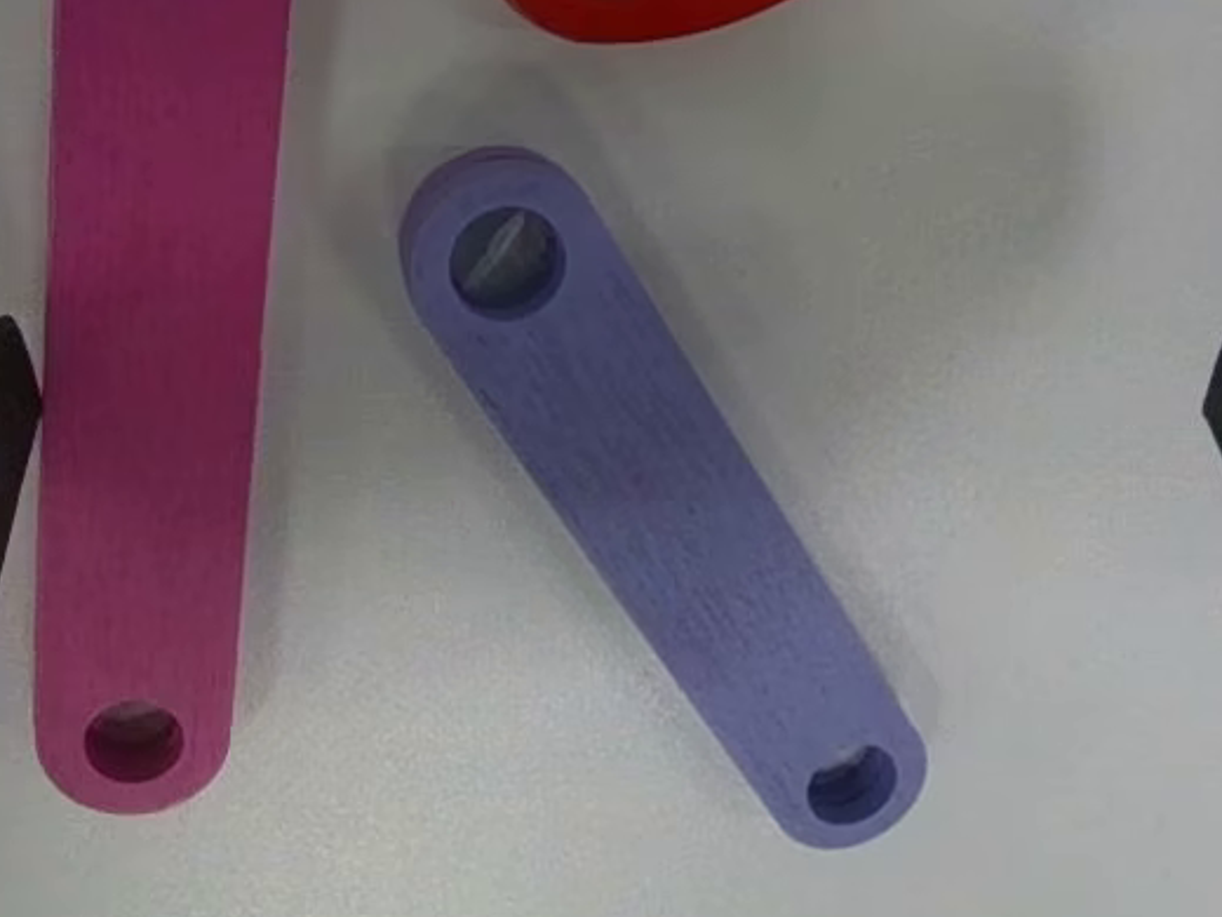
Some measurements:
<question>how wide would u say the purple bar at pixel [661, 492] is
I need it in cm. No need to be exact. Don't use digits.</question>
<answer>Two centimetres</answer>
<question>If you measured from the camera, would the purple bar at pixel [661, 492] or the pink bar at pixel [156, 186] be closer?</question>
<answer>The pink bar</answer>
